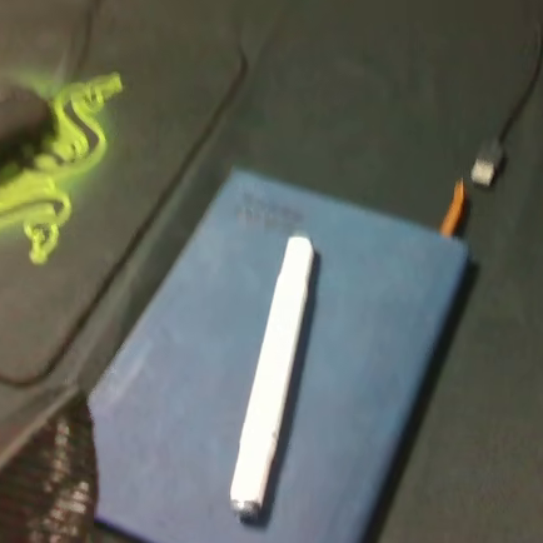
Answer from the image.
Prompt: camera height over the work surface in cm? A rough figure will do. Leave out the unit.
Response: 39

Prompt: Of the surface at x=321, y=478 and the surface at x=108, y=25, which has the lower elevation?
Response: surface at x=108, y=25

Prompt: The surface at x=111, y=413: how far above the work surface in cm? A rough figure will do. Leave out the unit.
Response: 2

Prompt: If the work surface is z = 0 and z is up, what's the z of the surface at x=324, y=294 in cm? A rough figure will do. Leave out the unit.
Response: 2

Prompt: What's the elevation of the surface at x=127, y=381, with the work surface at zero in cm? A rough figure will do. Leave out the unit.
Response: 2

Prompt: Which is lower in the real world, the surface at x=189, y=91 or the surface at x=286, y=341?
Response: surface at x=189, y=91

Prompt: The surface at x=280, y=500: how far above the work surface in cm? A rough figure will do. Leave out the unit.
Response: 2

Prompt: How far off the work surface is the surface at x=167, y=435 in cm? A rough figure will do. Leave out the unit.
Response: 2

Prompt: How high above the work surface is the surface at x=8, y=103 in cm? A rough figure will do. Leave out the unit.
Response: 2

